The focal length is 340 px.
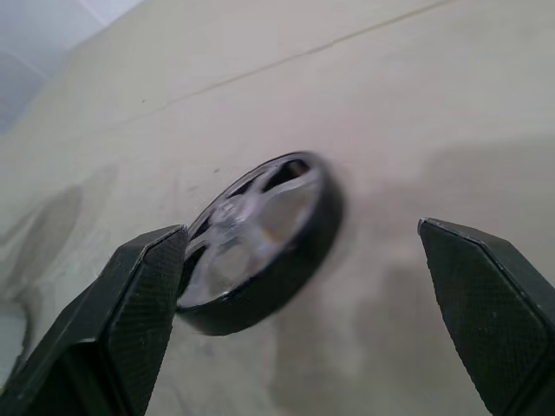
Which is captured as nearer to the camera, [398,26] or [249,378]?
[249,378]

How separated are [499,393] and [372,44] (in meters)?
0.195

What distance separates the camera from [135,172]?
29.8 cm

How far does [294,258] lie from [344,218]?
0.032 meters

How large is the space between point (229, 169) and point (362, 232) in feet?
0.353

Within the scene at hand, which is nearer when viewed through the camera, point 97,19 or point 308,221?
point 308,221

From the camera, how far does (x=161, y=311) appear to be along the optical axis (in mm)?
80

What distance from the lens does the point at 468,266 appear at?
0.077 m

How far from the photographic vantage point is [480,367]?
0.073m

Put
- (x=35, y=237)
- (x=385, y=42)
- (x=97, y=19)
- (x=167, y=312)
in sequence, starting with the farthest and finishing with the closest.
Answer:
(x=97, y=19) > (x=35, y=237) > (x=385, y=42) > (x=167, y=312)

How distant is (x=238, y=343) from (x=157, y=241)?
0.272 ft

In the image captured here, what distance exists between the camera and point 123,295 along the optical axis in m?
0.064

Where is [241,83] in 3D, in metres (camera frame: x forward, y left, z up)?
(0.273, 0.024, 0.099)

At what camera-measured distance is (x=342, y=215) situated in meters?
0.154

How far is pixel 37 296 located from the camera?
0.898 ft

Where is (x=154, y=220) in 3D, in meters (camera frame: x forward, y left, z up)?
(0.240, 0.082, -0.009)

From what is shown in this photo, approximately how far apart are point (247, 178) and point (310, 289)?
70 mm

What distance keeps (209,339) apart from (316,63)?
0.182 meters

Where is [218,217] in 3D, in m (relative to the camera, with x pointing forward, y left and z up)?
(0.171, 0.027, -0.004)

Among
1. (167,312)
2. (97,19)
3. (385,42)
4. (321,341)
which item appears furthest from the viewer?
(97,19)

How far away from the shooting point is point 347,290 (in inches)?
5.21

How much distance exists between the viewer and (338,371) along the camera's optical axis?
0.383ft

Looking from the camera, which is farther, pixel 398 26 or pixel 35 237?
pixel 35 237
